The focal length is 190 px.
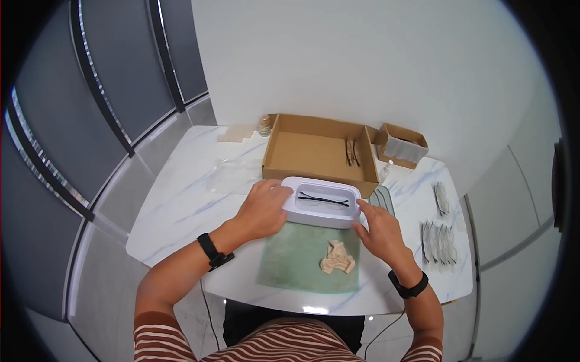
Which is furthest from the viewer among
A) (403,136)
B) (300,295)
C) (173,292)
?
(403,136)

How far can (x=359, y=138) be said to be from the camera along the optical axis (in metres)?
0.64

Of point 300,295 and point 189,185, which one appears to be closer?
point 300,295

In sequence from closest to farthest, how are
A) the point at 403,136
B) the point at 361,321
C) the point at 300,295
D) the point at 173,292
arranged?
the point at 173,292 < the point at 300,295 < the point at 361,321 < the point at 403,136

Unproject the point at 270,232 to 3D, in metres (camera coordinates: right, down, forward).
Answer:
(-0.025, 0.097, 0.365)

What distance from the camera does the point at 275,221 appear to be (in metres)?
0.37

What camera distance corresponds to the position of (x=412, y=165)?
580 millimetres

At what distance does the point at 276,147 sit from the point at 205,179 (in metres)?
0.26

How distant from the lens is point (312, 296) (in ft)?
1.23

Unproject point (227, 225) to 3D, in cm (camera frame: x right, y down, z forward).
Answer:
(-10.7, 8.0, 34.6)

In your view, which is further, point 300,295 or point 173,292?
point 300,295

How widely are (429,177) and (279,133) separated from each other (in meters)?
0.63

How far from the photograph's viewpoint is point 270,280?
1.318 ft

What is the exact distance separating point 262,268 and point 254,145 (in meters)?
0.43

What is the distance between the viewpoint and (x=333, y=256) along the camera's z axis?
1.353 ft

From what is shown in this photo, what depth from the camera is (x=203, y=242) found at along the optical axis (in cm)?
32.2

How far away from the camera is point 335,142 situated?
2.167ft

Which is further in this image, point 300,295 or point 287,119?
point 287,119

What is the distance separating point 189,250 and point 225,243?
0.07m

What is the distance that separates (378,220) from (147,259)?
61.0 centimetres

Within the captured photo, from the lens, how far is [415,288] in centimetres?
24.7

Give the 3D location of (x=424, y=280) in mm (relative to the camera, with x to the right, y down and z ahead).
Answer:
(283, 191, 253)

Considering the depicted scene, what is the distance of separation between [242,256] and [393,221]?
14.07 inches
